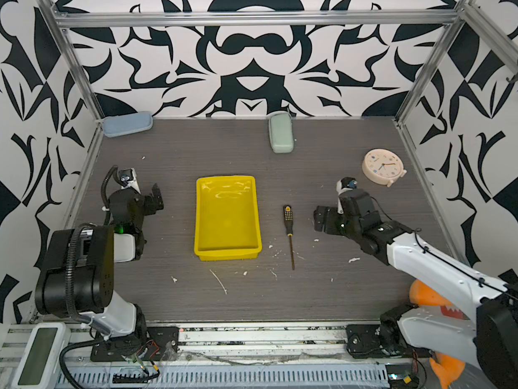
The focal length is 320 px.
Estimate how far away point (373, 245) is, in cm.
62.1
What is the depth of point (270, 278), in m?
0.856
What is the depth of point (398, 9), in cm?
96.1
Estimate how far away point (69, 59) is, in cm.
103.5
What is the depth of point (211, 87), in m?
1.174
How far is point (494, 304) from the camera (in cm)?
43.1
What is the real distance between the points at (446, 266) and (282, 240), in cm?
46.9
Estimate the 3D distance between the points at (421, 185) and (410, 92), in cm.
35.1
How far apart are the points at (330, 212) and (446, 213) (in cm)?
50.2
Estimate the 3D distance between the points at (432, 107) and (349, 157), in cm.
33.7
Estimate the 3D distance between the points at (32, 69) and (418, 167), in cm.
128.2
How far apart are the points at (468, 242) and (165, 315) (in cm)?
87.4
